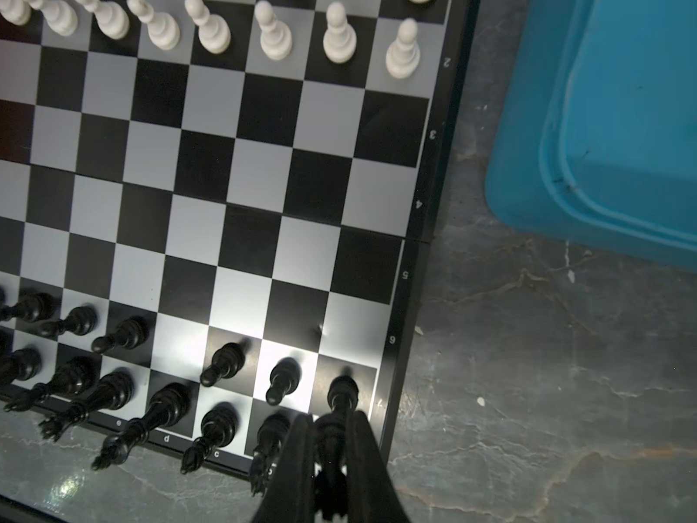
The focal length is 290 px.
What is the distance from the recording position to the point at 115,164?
0.155 m

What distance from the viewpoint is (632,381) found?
16.0 cm

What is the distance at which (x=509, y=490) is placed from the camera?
168mm

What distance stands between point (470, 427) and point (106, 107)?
262mm

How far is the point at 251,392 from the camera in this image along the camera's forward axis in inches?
6.22

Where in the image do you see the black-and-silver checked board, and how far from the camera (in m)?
(209,181), 0.152 m

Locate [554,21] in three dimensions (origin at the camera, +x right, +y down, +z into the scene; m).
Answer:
(0.078, -0.086, 0.117)

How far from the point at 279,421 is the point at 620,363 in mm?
178

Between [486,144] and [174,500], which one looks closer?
[486,144]

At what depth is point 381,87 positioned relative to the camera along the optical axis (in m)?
0.143

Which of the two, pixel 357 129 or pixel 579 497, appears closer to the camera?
pixel 357 129

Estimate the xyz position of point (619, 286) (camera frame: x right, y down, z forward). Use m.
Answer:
(0.136, 0.012, 0.158)

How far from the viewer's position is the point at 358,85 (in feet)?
0.472

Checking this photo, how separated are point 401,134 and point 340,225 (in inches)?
2.00

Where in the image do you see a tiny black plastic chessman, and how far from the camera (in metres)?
(329, 452), 0.096 metres

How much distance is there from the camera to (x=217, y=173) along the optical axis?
151mm

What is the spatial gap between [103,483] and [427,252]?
0.254 meters

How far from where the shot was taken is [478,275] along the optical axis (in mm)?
162
